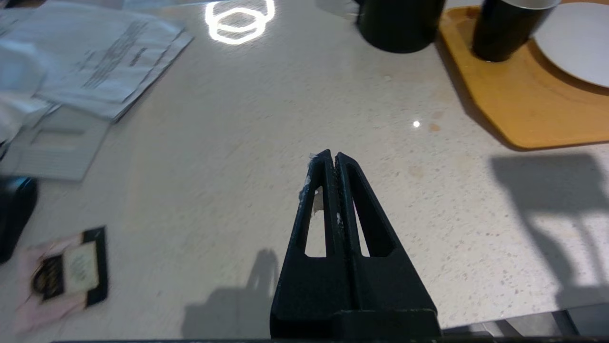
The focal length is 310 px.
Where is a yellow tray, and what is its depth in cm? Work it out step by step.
Position in the image: (544, 107)
Endpoints: (445, 44), (600, 141)
Size in the image = √((600 - 445)² + (141 - 44)²) = 183 px
Real size ≈ 24.9 cm
Distance = focal length · real size / size in the image = 310 · 24.9 / 183 = 42.2 cm
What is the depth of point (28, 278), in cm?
34.2
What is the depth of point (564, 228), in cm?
36.7
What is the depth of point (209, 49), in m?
0.52
